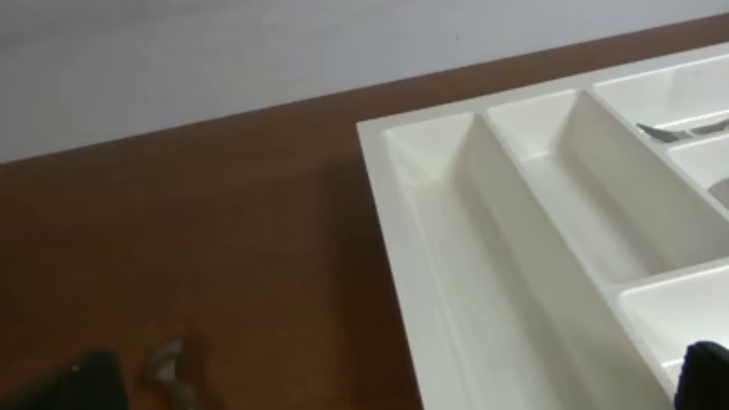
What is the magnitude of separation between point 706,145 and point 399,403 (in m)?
0.240

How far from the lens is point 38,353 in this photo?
377mm

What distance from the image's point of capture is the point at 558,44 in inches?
24.17

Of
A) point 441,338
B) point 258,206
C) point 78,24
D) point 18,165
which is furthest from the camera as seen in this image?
point 18,165

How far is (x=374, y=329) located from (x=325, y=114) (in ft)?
0.956

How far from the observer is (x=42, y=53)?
56.0cm

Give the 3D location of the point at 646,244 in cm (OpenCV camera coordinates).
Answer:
(17.3, 2.4, 34.8)

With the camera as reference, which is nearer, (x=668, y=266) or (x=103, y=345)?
(x=668, y=266)

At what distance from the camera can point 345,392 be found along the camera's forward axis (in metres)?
0.309

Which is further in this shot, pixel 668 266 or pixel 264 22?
pixel 264 22

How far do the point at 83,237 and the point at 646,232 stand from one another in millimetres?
412

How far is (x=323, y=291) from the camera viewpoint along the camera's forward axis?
37.2 cm

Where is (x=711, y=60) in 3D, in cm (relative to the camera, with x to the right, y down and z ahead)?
(26.6, -11.0, 42.3)

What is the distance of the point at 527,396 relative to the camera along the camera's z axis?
11.15 inches

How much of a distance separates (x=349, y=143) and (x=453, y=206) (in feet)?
0.464

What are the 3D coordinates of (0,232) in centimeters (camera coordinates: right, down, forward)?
(-29.8, 2.2, 50.4)

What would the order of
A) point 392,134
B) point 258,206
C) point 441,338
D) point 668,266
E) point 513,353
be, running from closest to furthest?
point 441,338, point 513,353, point 668,266, point 392,134, point 258,206

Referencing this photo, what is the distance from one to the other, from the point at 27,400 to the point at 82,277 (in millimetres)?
389

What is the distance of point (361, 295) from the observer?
0.365 meters

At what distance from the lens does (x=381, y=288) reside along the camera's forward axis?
14.40 inches

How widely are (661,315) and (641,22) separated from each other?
1.500 ft

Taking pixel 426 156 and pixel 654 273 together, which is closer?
pixel 654 273

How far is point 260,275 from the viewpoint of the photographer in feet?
1.303
